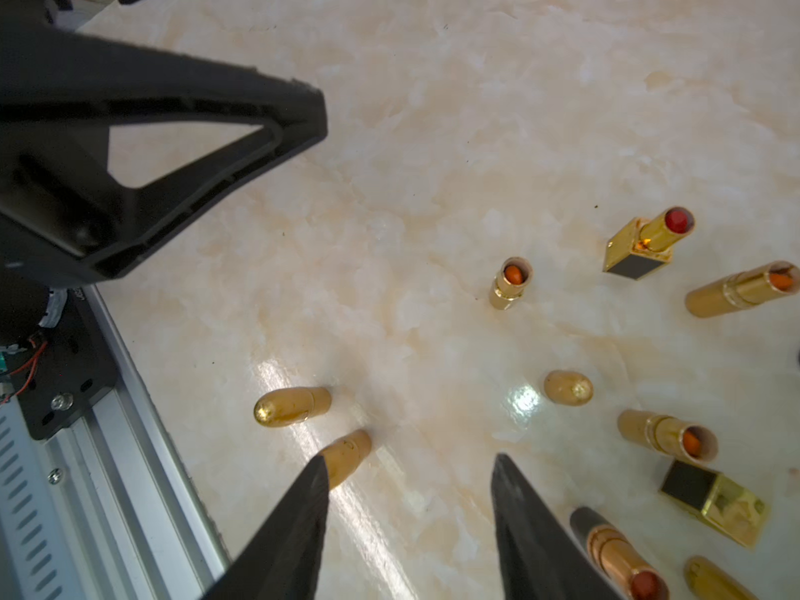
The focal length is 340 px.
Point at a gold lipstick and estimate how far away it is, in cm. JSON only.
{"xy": [641, 246], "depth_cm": 19.5}
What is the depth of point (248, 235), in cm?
27.9
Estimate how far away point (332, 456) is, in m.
0.17
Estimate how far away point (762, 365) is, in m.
0.21
